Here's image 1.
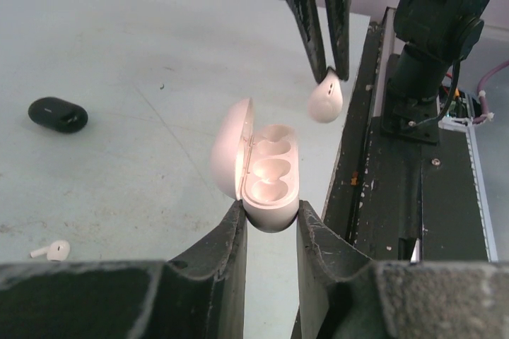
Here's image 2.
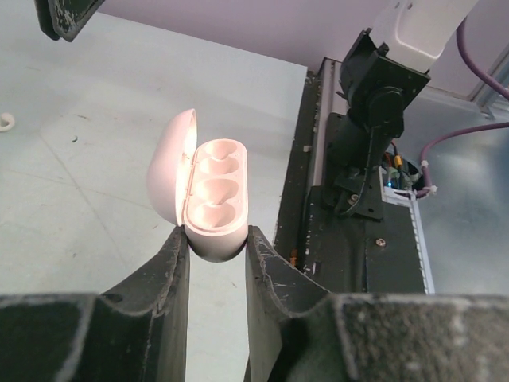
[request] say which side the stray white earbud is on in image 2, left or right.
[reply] left
